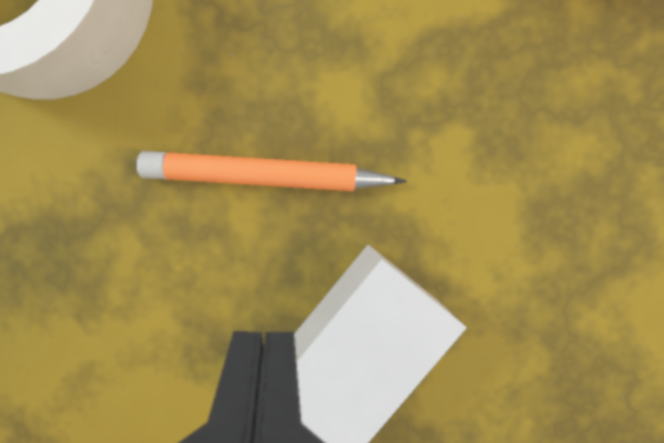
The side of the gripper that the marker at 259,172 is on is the left.
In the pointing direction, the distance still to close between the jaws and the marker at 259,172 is 11.5cm.
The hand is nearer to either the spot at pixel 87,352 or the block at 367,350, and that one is the block at 367,350.
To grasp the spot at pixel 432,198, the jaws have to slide right.
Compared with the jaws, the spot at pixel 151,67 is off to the left.
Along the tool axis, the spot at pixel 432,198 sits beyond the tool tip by 12.0cm.
